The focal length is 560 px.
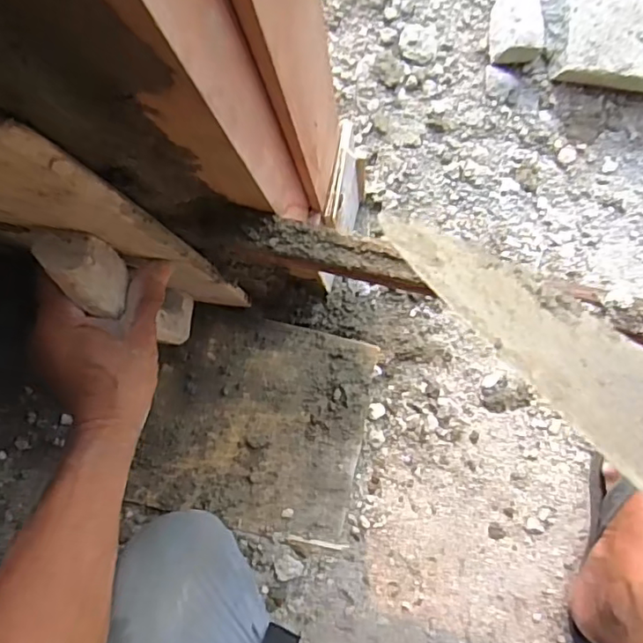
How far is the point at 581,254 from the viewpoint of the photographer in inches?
26.14

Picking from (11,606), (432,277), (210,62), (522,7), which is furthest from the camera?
(522,7)

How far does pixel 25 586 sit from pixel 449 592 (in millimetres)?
478

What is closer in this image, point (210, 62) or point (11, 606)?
point (210, 62)

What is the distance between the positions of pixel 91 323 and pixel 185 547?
275 millimetres

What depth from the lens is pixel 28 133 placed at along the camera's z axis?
21.3 cm

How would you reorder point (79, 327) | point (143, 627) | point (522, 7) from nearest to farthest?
point (79, 327) < point (143, 627) < point (522, 7)

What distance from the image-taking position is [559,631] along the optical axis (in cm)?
62.0

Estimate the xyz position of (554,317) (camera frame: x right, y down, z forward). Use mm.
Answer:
(68, -1, 165)

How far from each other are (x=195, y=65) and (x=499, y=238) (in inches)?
21.41

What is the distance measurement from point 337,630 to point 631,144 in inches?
26.32

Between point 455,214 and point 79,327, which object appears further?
point 455,214

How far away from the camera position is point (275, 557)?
2.136 ft

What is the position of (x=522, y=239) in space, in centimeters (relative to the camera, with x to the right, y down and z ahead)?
(23.8, -9.7, 66.5)

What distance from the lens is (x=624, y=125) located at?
667 mm

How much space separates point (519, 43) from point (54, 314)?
1.849ft

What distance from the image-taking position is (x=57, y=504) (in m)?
0.353

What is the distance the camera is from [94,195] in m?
0.273

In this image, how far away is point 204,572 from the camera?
0.540m

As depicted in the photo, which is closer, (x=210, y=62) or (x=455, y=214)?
(x=210, y=62)

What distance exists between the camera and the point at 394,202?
66.7 cm

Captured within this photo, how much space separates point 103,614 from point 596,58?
69.9cm

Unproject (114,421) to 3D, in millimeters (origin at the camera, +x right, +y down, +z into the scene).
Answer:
(-145, 70, 397)
